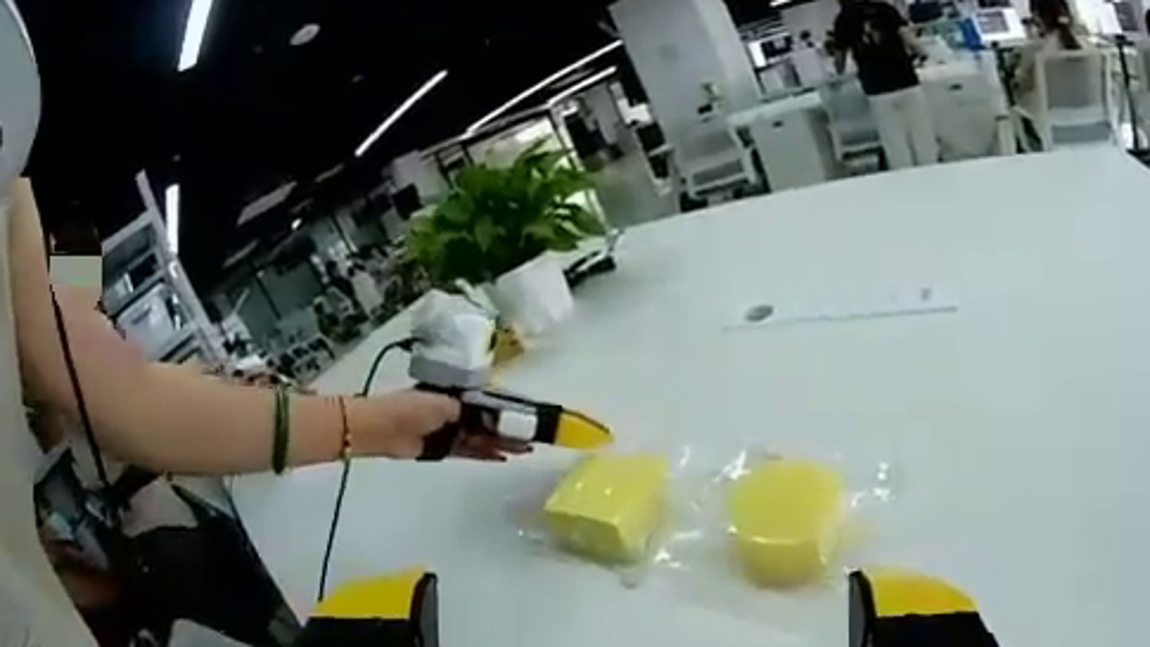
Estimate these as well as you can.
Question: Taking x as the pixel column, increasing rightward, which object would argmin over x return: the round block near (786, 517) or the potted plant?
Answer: The potted plant

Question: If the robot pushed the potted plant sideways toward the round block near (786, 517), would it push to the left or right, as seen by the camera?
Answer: Right

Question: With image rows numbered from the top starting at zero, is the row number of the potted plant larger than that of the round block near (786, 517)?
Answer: No

